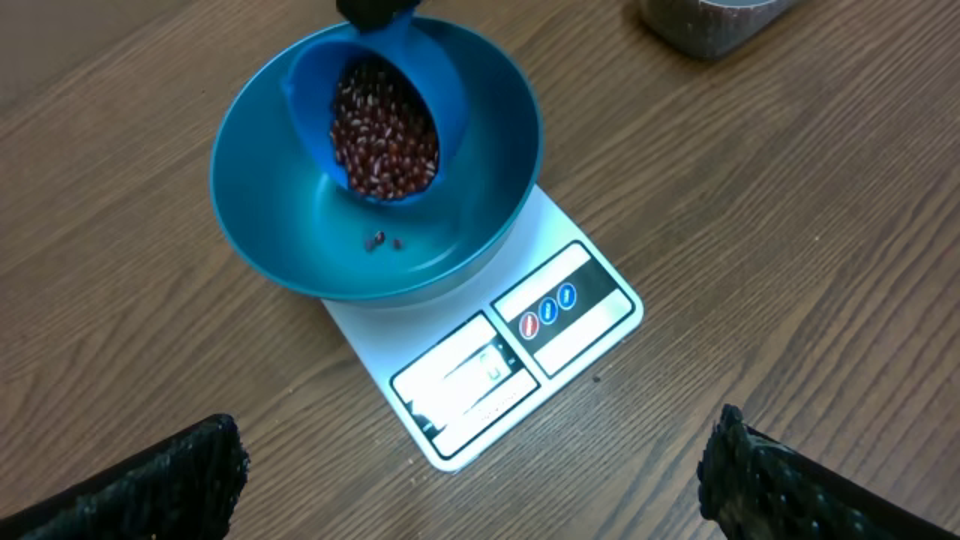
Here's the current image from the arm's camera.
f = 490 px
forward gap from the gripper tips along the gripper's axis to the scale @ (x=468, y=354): 16.0 centimetres.
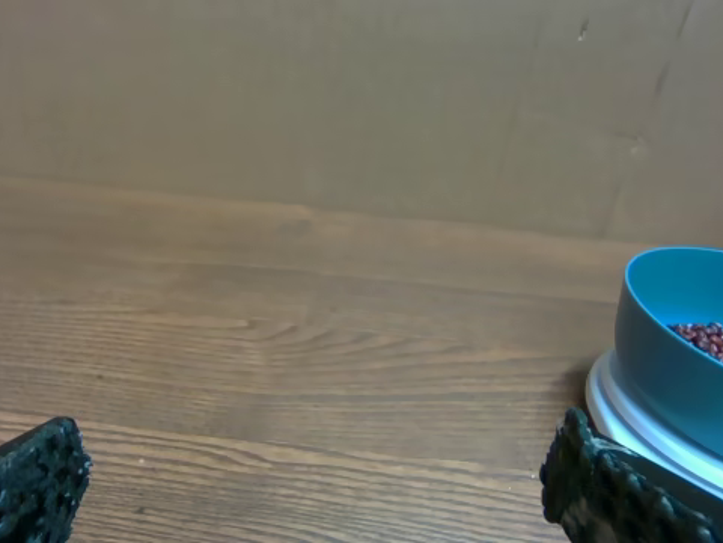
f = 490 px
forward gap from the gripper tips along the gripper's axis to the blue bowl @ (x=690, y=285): 24.0 centimetres.
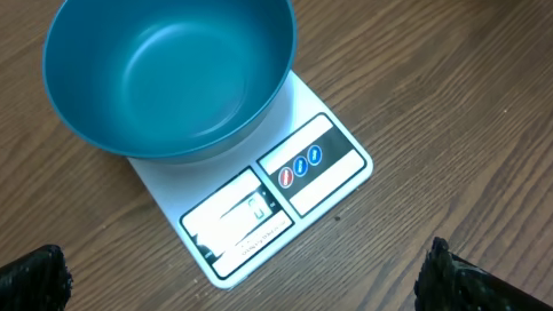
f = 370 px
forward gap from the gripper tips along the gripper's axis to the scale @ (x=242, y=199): 16.0 centimetres.
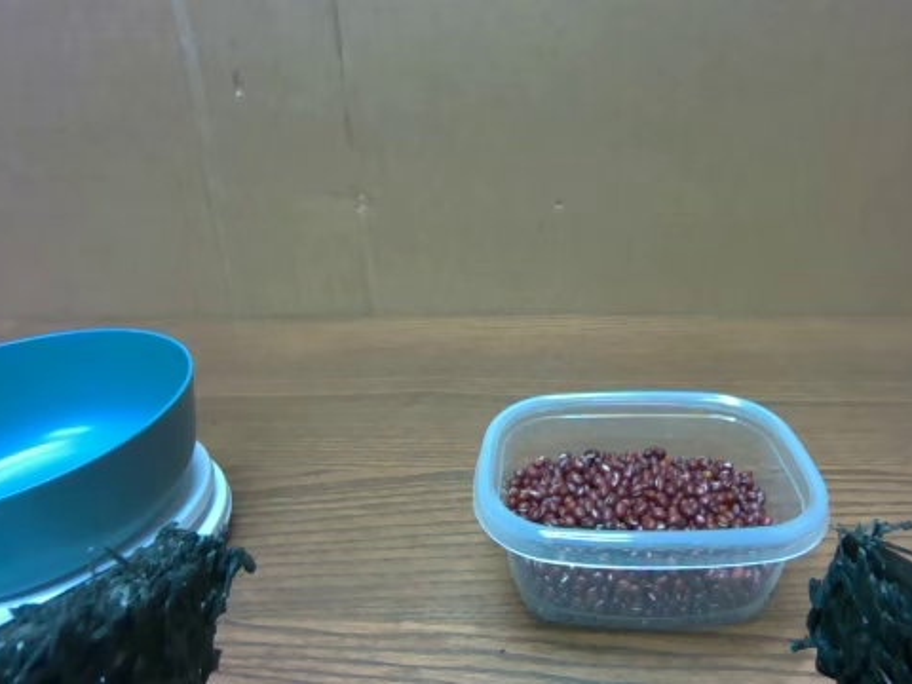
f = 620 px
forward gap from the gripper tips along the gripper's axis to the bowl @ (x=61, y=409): 24.2 centimetres.
